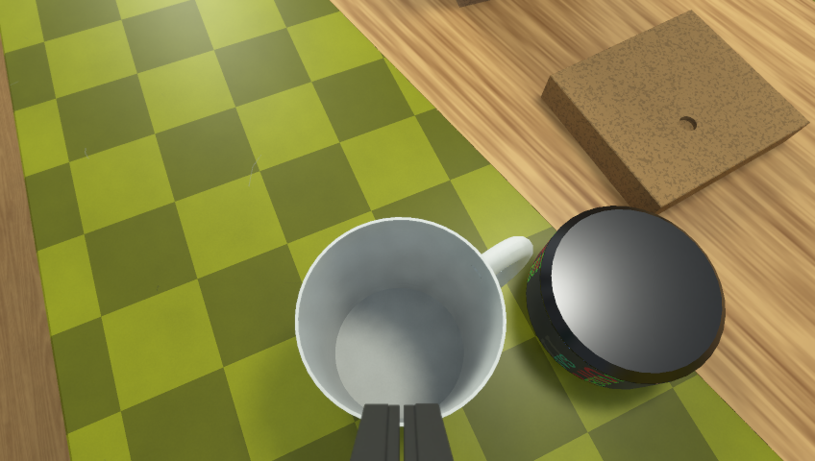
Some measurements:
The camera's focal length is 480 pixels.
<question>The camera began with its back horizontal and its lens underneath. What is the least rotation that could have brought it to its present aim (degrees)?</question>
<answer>23</answer>
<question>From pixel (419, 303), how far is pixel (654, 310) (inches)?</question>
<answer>4.3</answer>
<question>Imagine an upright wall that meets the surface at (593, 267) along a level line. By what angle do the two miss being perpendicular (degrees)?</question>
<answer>0</answer>
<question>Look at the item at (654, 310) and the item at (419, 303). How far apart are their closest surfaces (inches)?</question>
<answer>0.4</answer>
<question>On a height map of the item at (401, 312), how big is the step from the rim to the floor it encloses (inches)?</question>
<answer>3.1</answer>
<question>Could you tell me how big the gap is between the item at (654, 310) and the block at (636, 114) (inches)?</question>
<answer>0.5</answer>
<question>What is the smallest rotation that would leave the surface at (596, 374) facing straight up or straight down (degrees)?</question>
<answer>89</answer>
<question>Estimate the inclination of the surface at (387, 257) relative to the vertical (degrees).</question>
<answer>3</answer>
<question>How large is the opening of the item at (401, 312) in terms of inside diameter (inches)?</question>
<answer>2.8</answer>
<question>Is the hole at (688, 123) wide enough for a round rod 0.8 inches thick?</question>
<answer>No.</answer>
